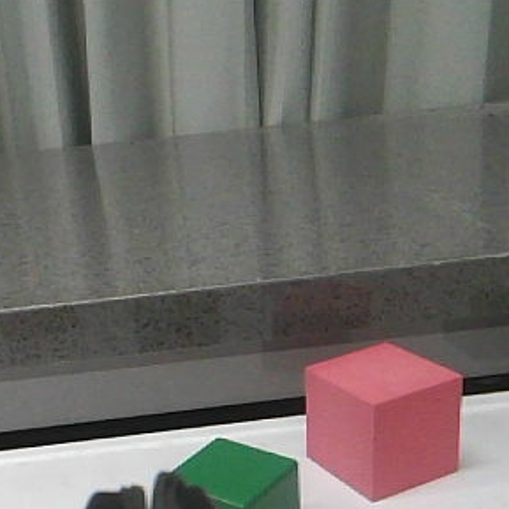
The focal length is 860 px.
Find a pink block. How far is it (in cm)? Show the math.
Position in the image: (381, 402)
Edge pixels: (306, 423), (458, 419)
Span in pixels = √((458 - 306)² + (423 - 419)²) = 152 px
Real span ≈ 8.3 cm
Distance from the camera = focal length · real span / span in pixels = 860 · 8.3 / 152 = 47.0 cm
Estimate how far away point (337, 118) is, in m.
1.110
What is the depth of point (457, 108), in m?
1.097
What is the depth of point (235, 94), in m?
1.097
